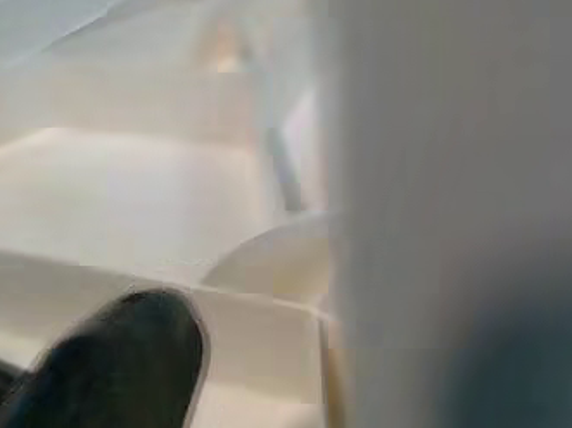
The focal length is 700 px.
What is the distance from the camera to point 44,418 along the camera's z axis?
0.067m

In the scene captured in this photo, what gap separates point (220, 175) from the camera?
0.250 meters

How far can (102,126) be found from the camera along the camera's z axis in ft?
0.919

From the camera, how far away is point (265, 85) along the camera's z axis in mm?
291

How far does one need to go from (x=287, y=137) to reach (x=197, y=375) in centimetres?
17.3

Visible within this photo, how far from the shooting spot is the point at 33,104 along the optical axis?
0.953 ft

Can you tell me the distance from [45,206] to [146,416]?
0.567 feet

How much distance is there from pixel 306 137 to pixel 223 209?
50mm

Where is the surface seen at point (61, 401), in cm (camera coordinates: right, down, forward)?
(-2.2, 1.8, 6.9)

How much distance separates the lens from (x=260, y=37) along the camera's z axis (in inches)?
13.35

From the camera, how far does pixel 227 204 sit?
0.235 meters

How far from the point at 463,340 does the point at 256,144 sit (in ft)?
0.651

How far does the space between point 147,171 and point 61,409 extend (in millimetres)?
192

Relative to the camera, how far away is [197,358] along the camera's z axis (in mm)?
92

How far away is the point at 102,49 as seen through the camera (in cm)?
31.4

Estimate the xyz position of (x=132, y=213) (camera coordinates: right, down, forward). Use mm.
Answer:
(-50, 0, 234)

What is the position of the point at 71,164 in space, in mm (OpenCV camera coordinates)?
(-78, -18, 259)

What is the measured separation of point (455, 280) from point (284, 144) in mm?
200
